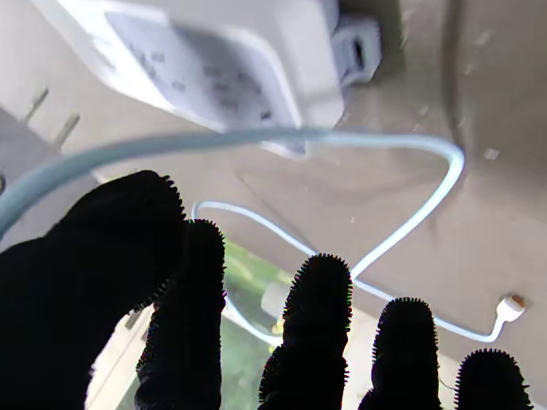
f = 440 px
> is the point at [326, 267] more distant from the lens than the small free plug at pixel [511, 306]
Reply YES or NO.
NO.
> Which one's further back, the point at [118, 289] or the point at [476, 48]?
point at [476, 48]
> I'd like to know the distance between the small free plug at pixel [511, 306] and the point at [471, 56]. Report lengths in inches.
6
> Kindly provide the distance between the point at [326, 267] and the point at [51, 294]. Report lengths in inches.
3
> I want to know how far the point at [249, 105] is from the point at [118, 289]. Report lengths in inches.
3
